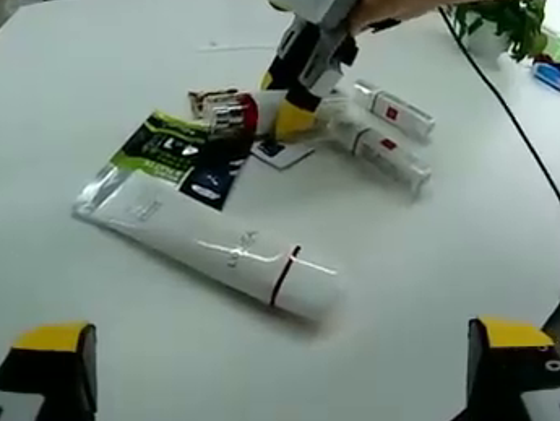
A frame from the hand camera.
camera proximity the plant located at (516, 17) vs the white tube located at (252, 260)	the white tube
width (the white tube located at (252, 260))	45 millimetres
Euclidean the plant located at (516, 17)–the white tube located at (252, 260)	988 millimetres
